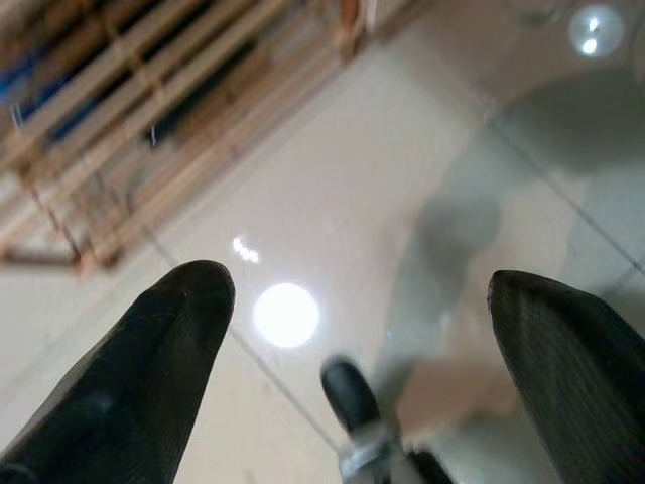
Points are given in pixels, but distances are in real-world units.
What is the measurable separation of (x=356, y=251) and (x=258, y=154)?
23.8 cm

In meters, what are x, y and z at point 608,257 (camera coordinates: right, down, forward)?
(0.493, 0.029, 0.709)

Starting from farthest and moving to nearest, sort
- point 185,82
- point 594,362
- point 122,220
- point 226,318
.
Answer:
point 122,220 > point 185,82 > point 226,318 > point 594,362

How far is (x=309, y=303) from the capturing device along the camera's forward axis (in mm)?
703

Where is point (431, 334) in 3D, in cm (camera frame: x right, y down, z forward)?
(17.8, 15.6, 68.3)

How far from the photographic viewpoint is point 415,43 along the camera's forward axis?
2.477ft

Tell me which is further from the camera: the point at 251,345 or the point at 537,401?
the point at 251,345

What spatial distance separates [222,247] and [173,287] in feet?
2.106

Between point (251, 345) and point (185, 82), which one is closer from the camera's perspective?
point (185, 82)

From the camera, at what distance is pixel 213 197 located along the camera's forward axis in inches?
27.91

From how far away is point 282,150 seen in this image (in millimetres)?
712

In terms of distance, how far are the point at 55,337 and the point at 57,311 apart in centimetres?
4.4

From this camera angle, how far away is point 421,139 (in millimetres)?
732

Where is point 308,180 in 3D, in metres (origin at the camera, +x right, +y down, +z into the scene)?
(-0.028, -0.104, 0.713)

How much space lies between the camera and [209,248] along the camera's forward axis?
0.703 meters

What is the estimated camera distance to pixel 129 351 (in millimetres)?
63

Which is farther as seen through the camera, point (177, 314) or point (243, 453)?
point (243, 453)

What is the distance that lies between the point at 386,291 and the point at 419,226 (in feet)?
0.419

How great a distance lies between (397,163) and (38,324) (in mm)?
676

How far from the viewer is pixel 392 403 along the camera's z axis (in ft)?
2.234

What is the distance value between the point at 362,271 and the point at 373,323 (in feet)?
0.289

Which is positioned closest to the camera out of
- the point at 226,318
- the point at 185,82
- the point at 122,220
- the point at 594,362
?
the point at 594,362

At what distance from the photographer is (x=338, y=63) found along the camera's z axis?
72.1 centimetres
